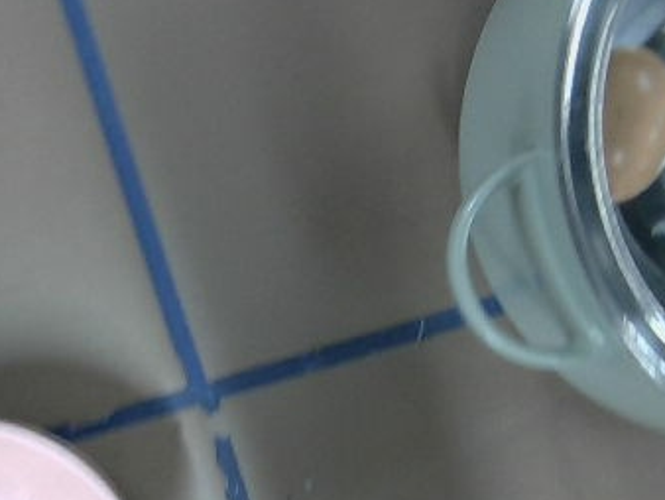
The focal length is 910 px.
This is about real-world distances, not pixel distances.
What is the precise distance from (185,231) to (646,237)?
201mm

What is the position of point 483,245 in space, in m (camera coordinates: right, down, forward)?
(0.060, -0.002, 0.376)

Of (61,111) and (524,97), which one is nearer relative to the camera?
(524,97)

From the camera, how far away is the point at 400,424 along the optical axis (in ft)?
1.42

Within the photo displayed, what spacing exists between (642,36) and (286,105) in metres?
0.15

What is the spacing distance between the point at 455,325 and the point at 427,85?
112 mm

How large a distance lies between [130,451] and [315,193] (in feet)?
0.49

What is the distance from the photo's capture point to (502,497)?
17.24 inches

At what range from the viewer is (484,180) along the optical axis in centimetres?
33.6

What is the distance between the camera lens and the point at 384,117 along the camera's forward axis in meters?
0.43

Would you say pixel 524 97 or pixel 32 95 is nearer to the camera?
pixel 524 97

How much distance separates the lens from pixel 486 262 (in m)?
0.38

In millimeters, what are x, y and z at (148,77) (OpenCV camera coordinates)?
(-84, -78, 416)

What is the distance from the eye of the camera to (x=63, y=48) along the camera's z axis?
41.1cm

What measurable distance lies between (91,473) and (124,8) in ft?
0.68

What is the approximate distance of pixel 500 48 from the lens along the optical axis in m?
0.35

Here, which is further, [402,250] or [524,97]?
[402,250]

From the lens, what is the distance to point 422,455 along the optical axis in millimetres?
433

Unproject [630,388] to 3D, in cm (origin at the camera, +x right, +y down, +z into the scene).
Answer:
(10.3, 4.9, 32.5)

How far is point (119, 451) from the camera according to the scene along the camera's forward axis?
1.359 feet

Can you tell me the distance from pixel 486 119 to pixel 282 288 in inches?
4.91
